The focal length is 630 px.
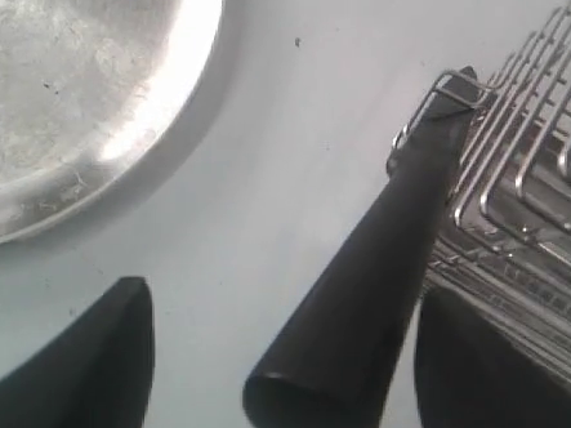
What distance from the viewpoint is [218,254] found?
0.28m

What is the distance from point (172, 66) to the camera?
287 mm

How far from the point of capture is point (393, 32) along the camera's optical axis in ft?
1.01

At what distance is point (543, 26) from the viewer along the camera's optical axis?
311 millimetres

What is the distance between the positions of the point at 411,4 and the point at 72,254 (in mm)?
198

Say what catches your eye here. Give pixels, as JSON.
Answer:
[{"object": "wire holder", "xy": [558, 224]}]

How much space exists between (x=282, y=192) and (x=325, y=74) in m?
0.06

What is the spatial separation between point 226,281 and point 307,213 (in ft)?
0.15

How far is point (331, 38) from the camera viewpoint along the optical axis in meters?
0.30

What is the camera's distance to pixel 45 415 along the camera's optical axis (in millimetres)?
77

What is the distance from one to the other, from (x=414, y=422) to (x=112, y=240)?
15.0 cm

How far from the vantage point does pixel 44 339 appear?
269mm

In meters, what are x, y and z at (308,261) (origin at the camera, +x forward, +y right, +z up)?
(0.282, 0.010, -0.021)

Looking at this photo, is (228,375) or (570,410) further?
(228,375)

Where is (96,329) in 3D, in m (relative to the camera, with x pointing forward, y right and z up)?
(0.098, -0.029, -0.017)

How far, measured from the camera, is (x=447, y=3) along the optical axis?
311 millimetres

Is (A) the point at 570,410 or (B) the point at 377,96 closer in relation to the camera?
(A) the point at 570,410
